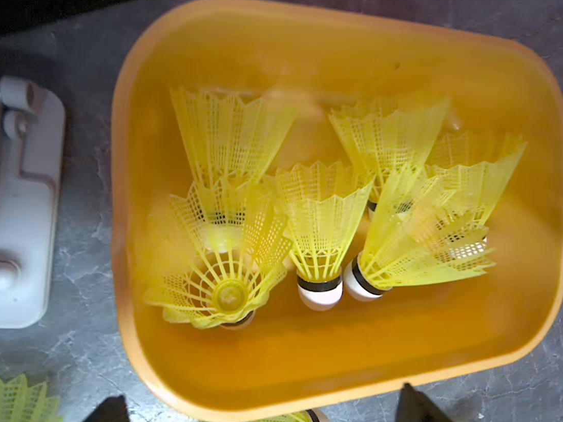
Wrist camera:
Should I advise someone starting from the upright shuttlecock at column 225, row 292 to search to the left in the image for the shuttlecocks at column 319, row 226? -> No
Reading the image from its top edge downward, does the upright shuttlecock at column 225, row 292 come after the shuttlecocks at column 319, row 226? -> Yes
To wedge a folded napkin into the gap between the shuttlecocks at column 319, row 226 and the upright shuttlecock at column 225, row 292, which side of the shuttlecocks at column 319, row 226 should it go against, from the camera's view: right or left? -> Left
